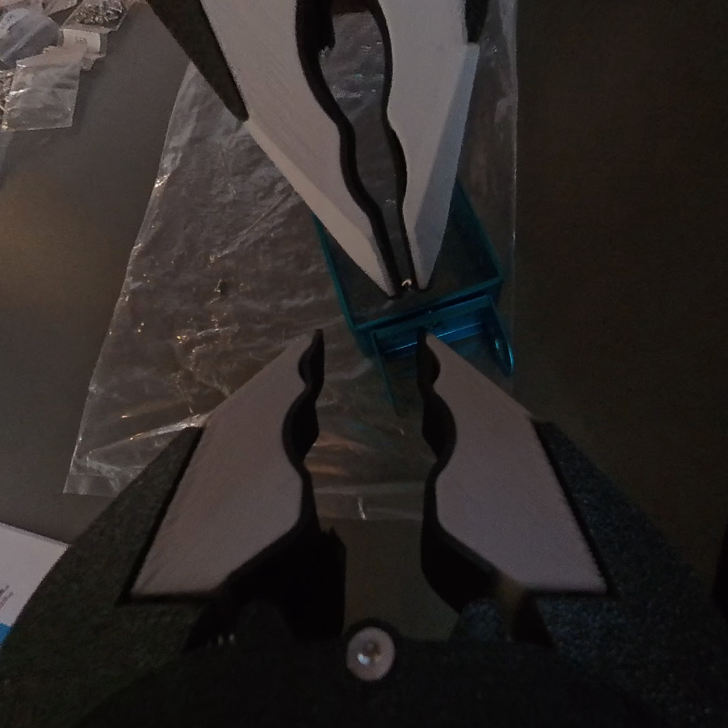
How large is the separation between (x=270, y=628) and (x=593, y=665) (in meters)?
0.042

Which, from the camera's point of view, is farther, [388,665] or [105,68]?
[105,68]

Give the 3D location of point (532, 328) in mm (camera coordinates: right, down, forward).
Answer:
(64, -12, 161)

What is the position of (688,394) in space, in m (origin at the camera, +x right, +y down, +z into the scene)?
(0.111, 0.011, 0.142)

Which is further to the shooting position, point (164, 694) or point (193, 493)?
point (193, 493)

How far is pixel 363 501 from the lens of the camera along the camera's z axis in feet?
0.501

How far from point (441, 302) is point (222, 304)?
0.331 feet

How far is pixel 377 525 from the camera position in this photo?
149 mm

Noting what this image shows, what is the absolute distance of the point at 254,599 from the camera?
65mm

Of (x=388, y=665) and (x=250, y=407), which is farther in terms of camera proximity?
(x=250, y=407)

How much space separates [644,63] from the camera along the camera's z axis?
7.42 inches

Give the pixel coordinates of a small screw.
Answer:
(407, 282)

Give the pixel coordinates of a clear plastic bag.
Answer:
(209, 307)

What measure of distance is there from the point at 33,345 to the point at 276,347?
0.395ft

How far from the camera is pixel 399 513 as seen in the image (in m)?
0.149

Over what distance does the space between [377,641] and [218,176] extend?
0.718 feet

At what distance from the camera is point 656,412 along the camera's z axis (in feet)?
0.468

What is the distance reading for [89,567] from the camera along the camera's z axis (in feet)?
0.213

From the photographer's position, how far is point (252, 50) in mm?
109
